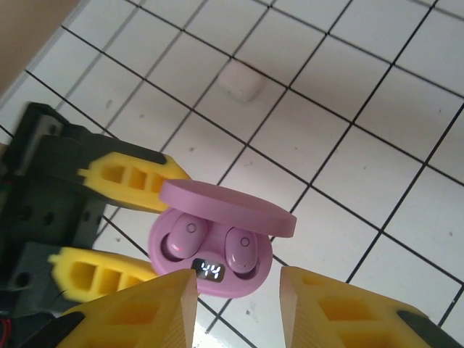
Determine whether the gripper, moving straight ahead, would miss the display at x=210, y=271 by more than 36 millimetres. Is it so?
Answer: No.
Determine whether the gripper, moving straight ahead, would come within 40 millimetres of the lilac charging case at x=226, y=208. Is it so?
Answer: Yes.
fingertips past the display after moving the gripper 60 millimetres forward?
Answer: Yes.
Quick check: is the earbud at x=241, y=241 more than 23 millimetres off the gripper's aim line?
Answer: No.
